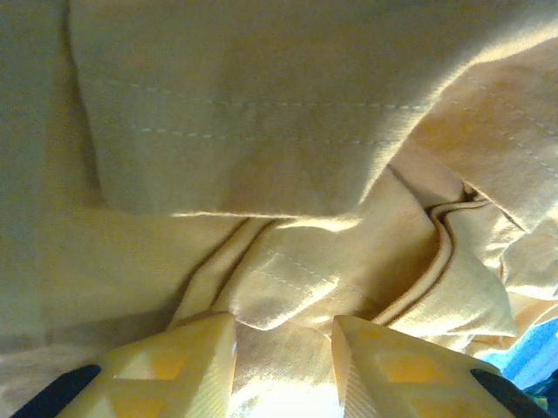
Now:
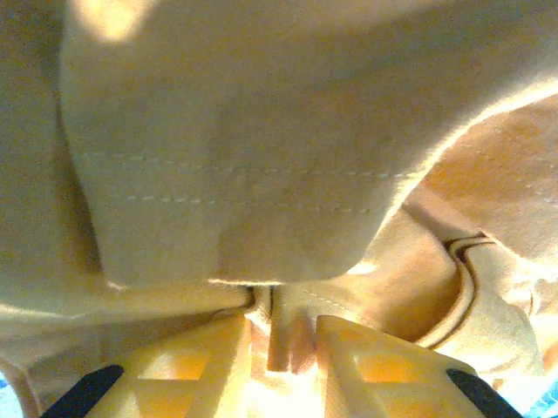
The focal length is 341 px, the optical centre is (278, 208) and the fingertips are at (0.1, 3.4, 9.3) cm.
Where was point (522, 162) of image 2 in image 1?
[506, 116]
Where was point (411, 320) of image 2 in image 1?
[393, 278]
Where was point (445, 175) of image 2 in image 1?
[434, 132]
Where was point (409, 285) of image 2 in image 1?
[388, 245]
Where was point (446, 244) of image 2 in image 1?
[427, 209]
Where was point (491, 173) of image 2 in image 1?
[477, 128]
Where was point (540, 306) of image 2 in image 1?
[508, 275]
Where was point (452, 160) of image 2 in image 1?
[441, 117]
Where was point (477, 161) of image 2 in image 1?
[464, 118]
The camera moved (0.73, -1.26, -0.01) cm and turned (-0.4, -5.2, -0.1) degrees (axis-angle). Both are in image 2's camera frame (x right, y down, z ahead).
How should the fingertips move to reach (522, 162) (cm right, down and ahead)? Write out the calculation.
In image 1: (506, 116)
Lens distortion: small
Corrected for the turn = (506, 116) rotated by (0.4, 5.2, 0.1) degrees = (555, 107)
Disparity in y = 107 - 162 = -55 px
Pixels from centre = 107 - 208 = -101 px
Depth = (focal length * move down - pixels from centre * move ahead) / disparity = (341 * (-1.26) - (-101) * (-0.01)) / (-55) = (-429.66 - 1.01) / (-55) = -430.67 / (-55) = 7.8 cm
Right of the camera = (x - centre x) * depth / focal length = (522 - 278) * 7.8 / 341 = 5.6 cm
Down from the camera = (y - centre y) * depth / focal length = (162 - 208) * 7.8 / 341 = -1.1 cm
Offset = (right, down, depth) - fingertips = (5.6, -1.1, 7.8) - (0.1, 3.4, 9.3) = (5.5, -4.5, -1.5) cm
If I closed now, would that point be between the fingertips? no
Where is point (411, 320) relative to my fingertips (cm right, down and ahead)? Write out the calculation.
In image 1: (393, 278)
Lens distortion: small
Corrected for the turn = (393, 278) rotated by (0.4, 5.2, 0.1) degrees = (428, 278)
Disparity in y = 278 - 320 = -42 px
Pixels from centre = 278 - 208 = 70 px
Depth = (focal length * move down - pixels from centre * move ahead) / disparity = (341 * (-1.26) - 70 * (-0.01)) / (-42) = (-429.66 - (-0.7)) / (-42) = -428.96 / (-42) = 10.2 cm
Right of the camera = (x - centre x) * depth / focal length = (411 - 278) * 10.2 / 341 = 4.0 cm
Down from the camera = (y - centre y) * depth / focal length = (320 - 208) * 10.2 / 341 = 3.4 cm
Offset = (right, down, depth) - fingertips = (4.0, 3.4, 10.2) - (0.1, 3.4, 9.3) = (3.9, 0.0, 0.9) cm
If I closed now, would that point be between the fingertips? maybe
